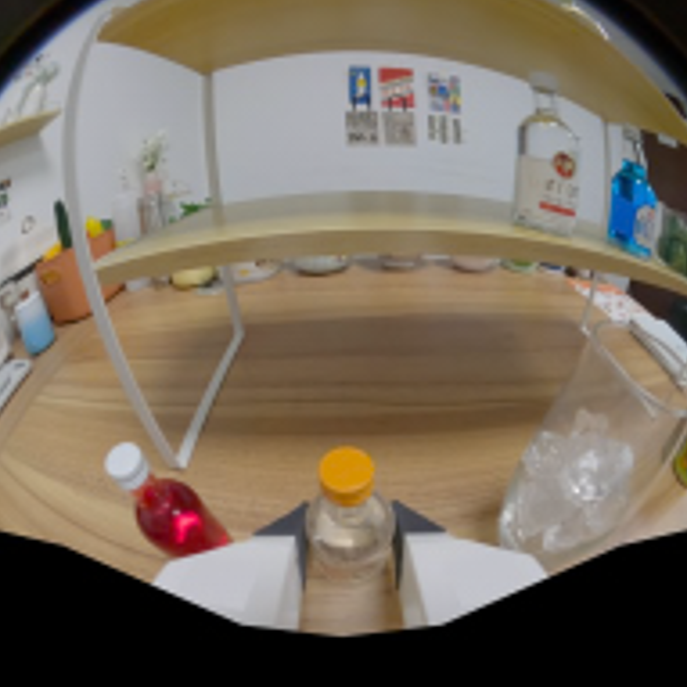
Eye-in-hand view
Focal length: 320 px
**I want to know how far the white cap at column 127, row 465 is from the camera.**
The white cap at column 127, row 465 sits about 9.1 cm away.

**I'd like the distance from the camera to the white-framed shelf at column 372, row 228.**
Approximately 11.5 cm.

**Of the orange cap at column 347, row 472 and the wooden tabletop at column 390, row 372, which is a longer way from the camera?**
The wooden tabletop.

